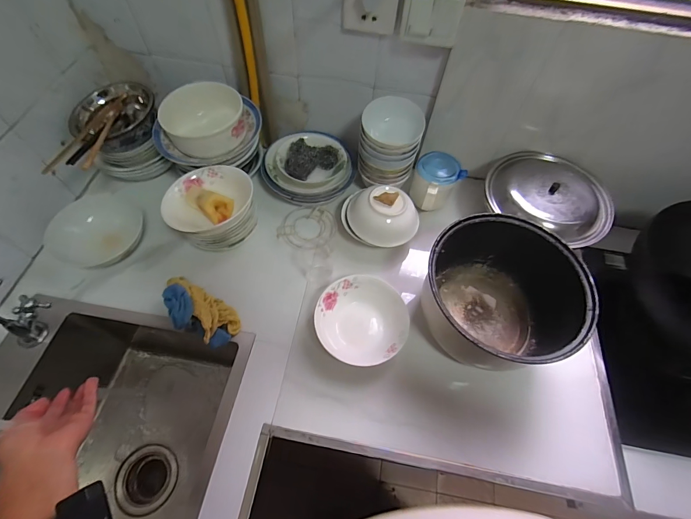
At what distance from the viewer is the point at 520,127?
0.668m

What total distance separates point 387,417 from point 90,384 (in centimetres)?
42.4

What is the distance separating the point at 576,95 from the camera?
1.964 ft

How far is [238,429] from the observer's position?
1.666ft

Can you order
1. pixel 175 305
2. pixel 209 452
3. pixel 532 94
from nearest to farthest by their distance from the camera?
pixel 209 452
pixel 175 305
pixel 532 94

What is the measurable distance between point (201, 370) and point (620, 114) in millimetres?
967

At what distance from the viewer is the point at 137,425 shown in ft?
2.202

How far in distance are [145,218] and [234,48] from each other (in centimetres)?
35.3

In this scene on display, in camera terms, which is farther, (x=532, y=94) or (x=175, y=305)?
(x=532, y=94)

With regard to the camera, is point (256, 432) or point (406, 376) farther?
point (406, 376)

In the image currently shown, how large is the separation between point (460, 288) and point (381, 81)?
41.3 cm

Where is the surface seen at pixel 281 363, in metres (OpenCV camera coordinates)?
(-0.106, 0.172, 0.563)

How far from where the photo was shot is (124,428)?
0.674 meters

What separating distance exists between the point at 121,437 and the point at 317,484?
0.827m

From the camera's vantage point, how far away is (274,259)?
0.664 metres

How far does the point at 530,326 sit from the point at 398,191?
1.078 feet

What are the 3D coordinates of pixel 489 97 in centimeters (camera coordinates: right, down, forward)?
(26.7, -30.0, 63.2)

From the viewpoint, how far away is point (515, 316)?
1.992 ft

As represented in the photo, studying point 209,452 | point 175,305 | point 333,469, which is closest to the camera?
point 209,452

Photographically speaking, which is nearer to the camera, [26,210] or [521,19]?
[521,19]

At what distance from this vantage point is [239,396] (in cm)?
53.2

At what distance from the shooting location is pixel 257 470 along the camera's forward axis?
0.487 m

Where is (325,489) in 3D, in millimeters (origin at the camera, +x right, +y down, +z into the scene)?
(-73, 839, 1244)
